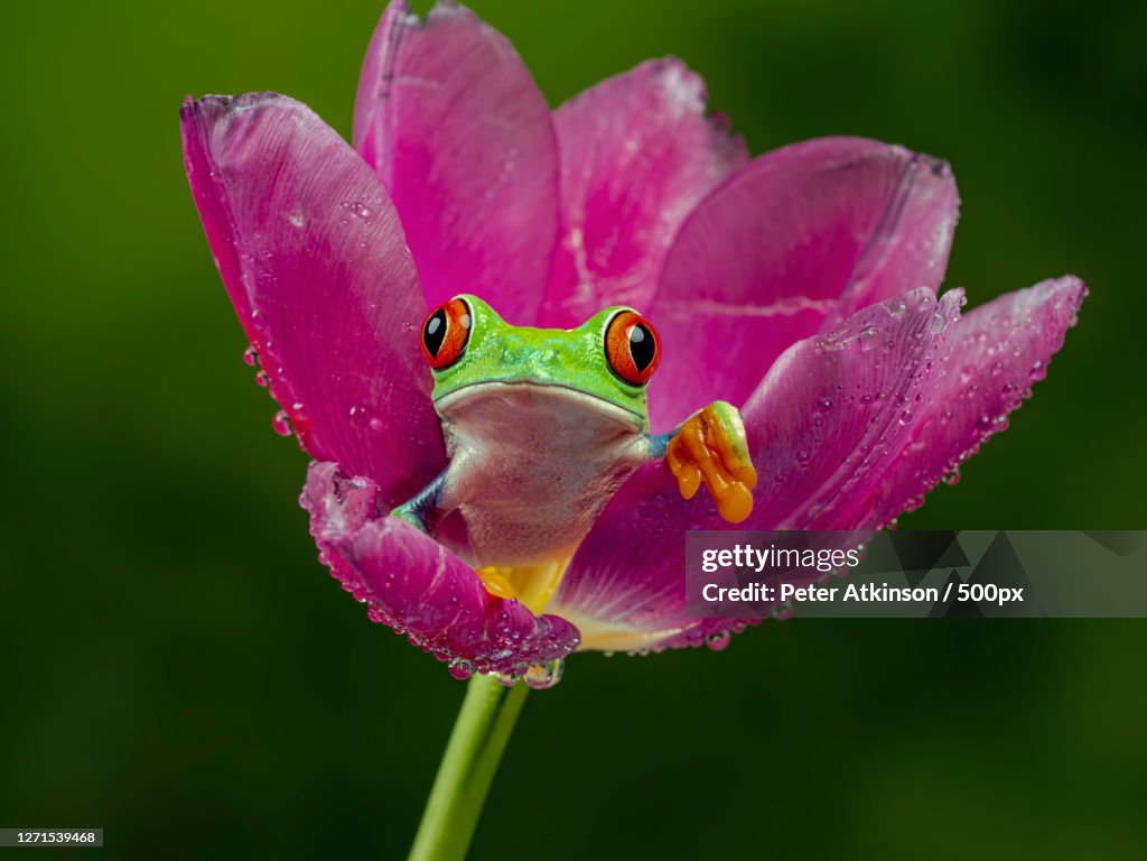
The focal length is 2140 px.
Prompt: Is the frog @ 557,438 more than 5 centimeters wide, edge to edge?
Response: no

Prompt: Can you tell how far the frog @ 557,438 is from the camera? Roughly is fine.
Response: The depth of the frog @ 557,438 is 19 centimeters.

